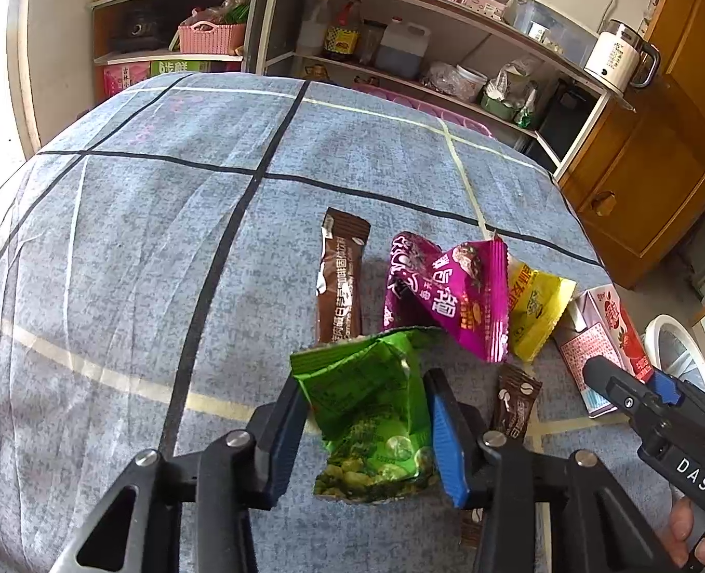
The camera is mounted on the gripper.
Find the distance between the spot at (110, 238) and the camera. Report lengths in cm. approximately 14.0 centimetres
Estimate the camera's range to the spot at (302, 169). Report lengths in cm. approximately 21.6 centimetres
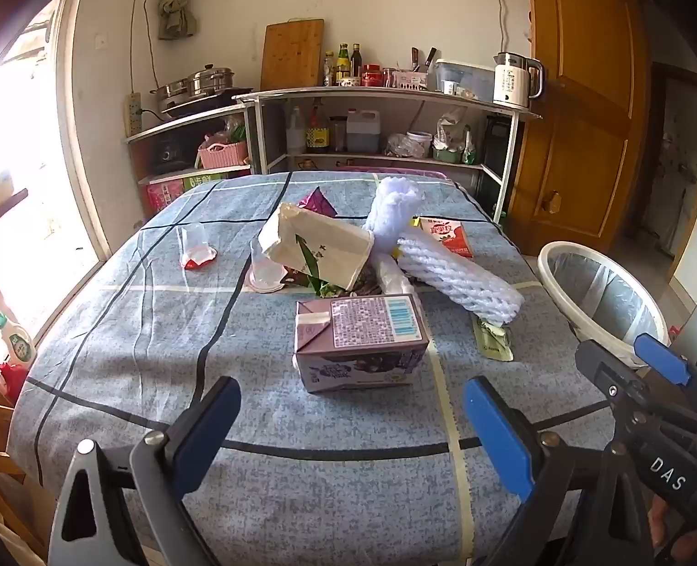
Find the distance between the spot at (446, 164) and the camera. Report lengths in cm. approximately 119.9 centimetres
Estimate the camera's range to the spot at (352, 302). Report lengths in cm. approximately 16.0 centimetres
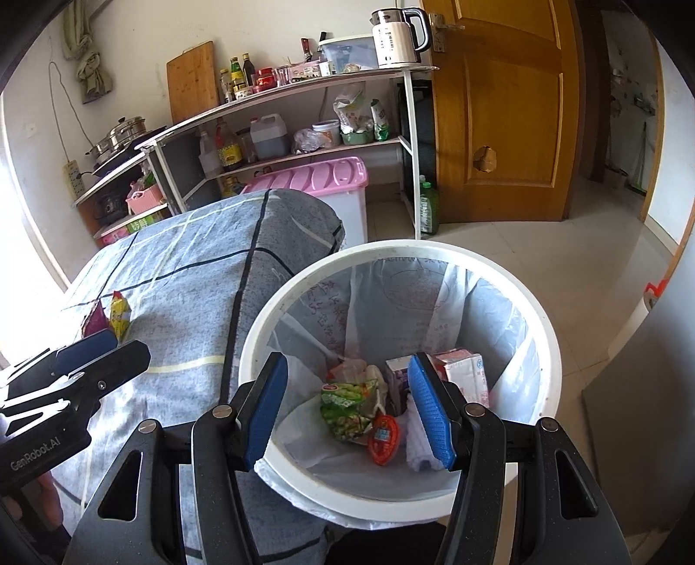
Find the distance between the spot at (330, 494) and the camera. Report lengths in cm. approximately 11.2 centimetres
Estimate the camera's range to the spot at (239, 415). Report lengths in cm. approximately 7.4 centimetres
